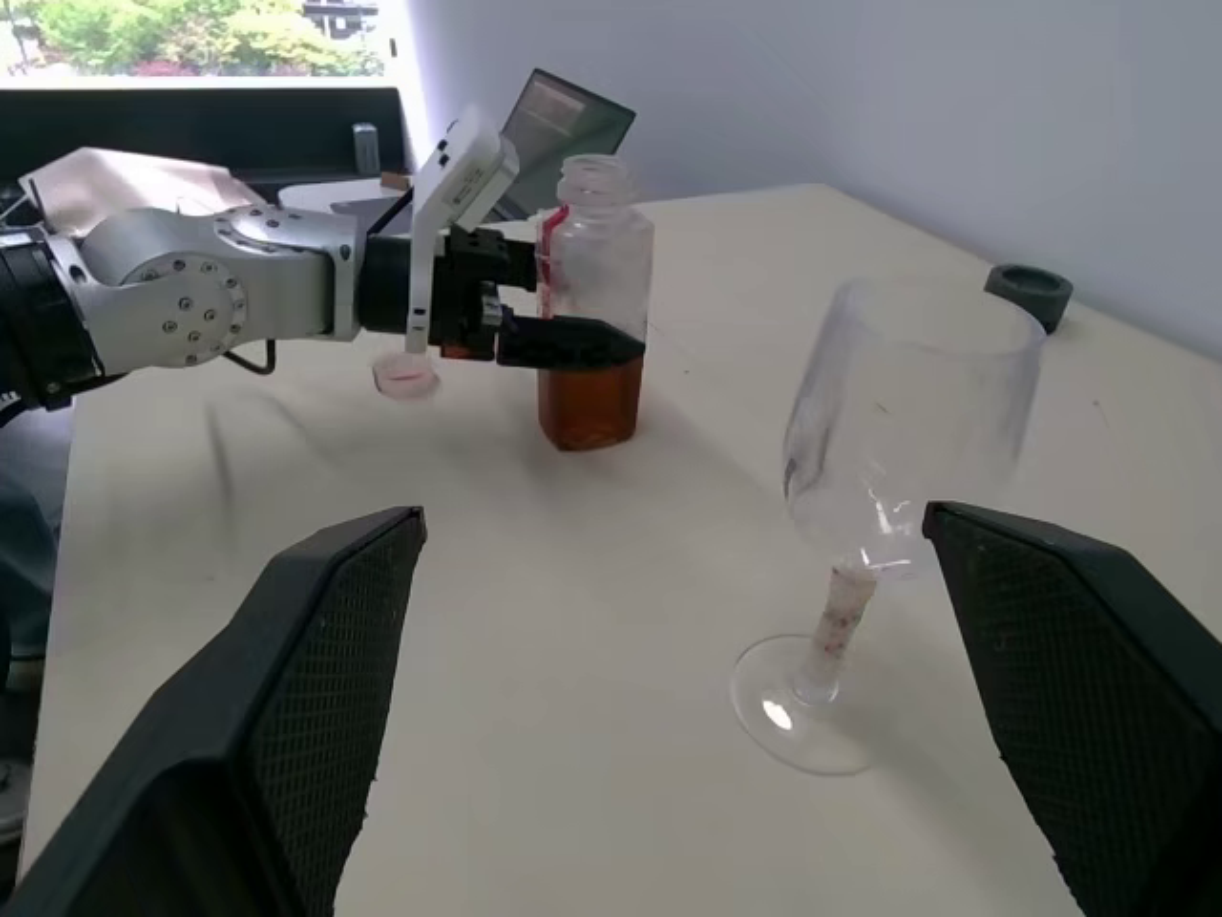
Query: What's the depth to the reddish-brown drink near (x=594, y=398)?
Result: 40.7 cm
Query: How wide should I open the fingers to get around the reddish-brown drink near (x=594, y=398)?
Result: 5.5 cm
